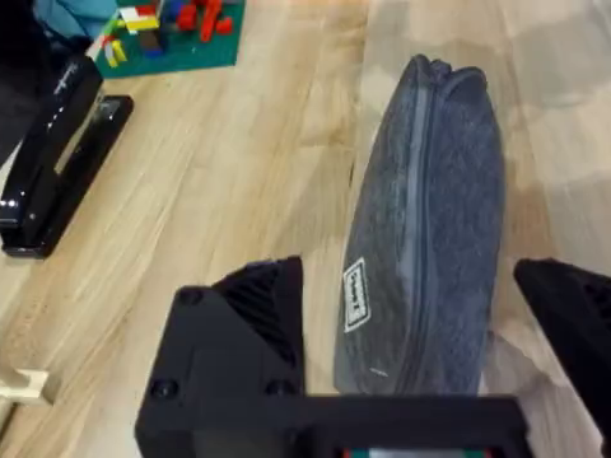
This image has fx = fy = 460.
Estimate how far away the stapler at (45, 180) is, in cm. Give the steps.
Real size ≈ 16.8 cm
Opposite edges: (5, 252), (101, 82)
Size in pixels = sqrt((101 - 5)^2 + (252 - 82)^2) = 195 px
Depth = focal length * real size / size in pixels = 460 * 16.8 / 195 = 39.6 cm
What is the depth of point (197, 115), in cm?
43.1
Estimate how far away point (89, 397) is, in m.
0.276
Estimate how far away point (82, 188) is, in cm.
38.1
